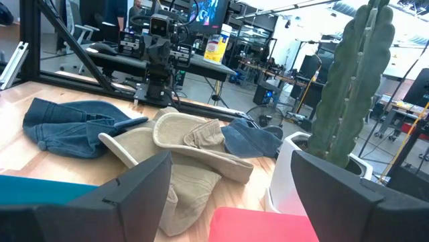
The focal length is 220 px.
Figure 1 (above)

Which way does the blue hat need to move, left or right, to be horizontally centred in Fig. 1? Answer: Right
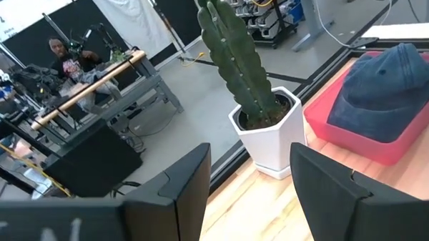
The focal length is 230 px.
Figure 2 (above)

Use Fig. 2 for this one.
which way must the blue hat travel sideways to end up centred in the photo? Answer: Left
